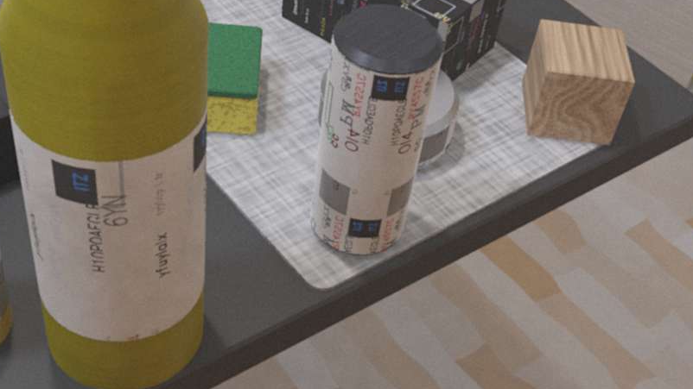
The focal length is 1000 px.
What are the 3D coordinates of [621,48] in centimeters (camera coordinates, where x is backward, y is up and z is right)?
(-62.3, 9.2, 17.3)

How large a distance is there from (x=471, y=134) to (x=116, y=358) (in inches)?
11.00

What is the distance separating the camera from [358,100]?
0.469 m

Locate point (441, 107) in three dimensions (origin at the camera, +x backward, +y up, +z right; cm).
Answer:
(-59.2, 5.2, 5.6)

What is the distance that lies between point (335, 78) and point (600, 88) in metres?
0.208

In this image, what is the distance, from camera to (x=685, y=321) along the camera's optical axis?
157.5cm

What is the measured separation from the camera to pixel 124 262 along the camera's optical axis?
409 millimetres

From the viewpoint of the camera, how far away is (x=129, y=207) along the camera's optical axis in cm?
38.7

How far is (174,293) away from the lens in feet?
1.444

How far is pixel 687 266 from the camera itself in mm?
1662

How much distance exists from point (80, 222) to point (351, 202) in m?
0.163

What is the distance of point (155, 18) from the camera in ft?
1.126

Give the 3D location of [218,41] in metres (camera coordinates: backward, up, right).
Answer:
(-0.613, 0.094, -0.079)

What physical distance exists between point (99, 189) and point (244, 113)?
0.223 m

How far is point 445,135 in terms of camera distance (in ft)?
1.947

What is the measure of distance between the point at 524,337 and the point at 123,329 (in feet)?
3.768

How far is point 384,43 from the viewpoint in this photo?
46.3 cm
